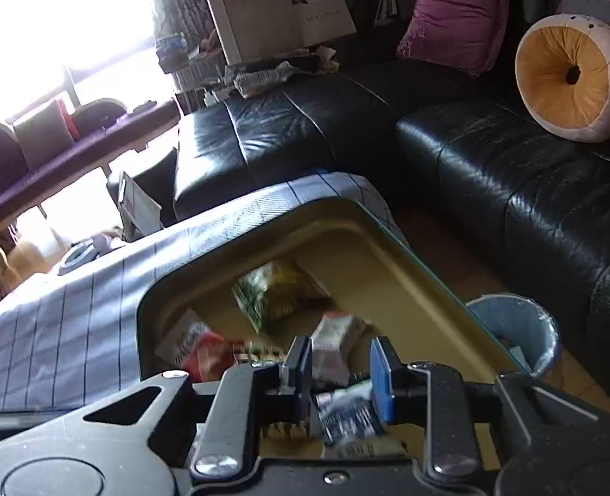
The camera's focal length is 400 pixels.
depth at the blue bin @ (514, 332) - 65 centimetres
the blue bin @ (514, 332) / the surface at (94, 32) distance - 283 centimetres
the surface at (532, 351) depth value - 61 centimetres
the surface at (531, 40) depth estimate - 78 centimetres
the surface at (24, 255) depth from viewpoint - 222 centimetres
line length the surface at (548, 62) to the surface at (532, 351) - 67 centimetres
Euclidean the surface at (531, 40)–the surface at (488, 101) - 28 centimetres
